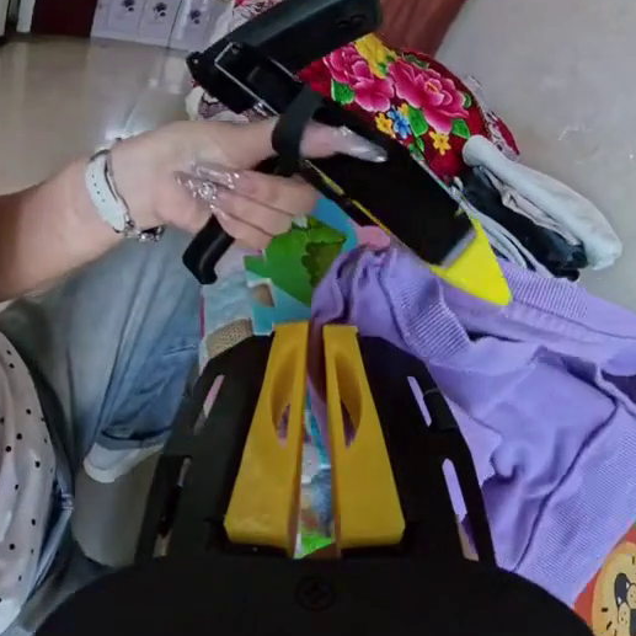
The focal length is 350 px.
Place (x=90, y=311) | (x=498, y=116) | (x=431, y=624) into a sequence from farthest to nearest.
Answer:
1. (x=498, y=116)
2. (x=90, y=311)
3. (x=431, y=624)

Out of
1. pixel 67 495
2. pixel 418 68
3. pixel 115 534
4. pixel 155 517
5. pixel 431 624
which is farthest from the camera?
pixel 418 68

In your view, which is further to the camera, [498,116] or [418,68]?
[498,116]

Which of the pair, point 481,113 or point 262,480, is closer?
point 262,480

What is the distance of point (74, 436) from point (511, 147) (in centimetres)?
142.3

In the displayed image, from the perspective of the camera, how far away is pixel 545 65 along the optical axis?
94.1 cm

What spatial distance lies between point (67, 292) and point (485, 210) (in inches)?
35.18

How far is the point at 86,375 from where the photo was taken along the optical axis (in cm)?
41.3

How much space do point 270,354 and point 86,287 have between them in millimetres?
482

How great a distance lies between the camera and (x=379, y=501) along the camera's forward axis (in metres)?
0.063

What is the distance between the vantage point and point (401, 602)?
4.2cm

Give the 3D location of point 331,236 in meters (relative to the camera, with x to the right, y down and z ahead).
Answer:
(0.021, -0.128, 0.538)

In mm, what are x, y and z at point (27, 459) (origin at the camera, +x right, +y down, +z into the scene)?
(-282, 135, 249)

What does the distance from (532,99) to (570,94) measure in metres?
0.163

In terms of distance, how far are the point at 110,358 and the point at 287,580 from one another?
488 mm

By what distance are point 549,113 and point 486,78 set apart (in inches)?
14.64

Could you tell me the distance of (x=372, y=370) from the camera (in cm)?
9.6

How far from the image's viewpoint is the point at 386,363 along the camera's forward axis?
98mm

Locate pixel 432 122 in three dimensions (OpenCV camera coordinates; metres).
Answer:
(0.340, -0.581, 0.908)

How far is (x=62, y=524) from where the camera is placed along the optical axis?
0.291m

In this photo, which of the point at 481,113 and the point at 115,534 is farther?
the point at 481,113

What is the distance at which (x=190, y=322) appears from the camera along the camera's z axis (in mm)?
554

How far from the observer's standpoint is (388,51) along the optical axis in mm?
966
